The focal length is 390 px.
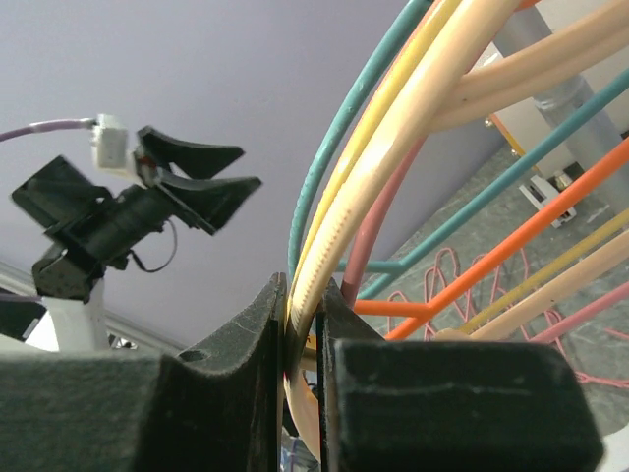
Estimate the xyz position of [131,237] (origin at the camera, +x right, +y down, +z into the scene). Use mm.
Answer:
(-221, 5, 446)

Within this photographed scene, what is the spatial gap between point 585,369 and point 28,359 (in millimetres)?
552

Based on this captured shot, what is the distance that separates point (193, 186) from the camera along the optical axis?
417 mm

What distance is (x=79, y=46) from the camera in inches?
24.52

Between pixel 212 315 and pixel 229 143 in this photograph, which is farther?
pixel 212 315

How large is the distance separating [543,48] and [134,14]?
708 millimetres

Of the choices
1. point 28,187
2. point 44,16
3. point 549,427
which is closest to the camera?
point 549,427

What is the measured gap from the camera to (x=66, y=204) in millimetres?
412

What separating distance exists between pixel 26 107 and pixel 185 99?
26.6cm

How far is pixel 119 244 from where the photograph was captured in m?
0.445

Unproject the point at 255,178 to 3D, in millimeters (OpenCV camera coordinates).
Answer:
(-78, -64, 451)

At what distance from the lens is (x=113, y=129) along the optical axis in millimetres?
365

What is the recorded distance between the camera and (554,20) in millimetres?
456

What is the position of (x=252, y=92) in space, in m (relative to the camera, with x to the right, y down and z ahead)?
(-0.126, -0.253, 0.694)

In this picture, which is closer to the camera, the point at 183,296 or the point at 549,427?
the point at 549,427

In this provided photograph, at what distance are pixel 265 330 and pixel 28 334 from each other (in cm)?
116.3

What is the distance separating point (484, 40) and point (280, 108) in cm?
68.0

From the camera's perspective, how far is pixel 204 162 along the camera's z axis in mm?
503

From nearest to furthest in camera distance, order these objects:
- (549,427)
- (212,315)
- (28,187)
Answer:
(549,427)
(28,187)
(212,315)

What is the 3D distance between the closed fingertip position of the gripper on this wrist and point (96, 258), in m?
0.391

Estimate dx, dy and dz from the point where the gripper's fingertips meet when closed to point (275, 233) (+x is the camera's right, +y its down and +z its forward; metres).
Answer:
(-0.097, -0.016, 0.689)

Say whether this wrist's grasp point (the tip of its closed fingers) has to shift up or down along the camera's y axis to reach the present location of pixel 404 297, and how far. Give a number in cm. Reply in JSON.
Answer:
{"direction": "down", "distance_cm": 10.9}

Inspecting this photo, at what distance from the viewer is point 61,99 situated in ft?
2.151

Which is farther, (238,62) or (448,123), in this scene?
(238,62)

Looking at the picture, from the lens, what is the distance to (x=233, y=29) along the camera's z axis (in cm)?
64.3

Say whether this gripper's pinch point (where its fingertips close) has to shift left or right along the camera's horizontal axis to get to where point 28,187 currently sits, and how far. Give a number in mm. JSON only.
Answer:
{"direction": "left", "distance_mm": 301}

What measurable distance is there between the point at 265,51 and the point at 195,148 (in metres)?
0.282
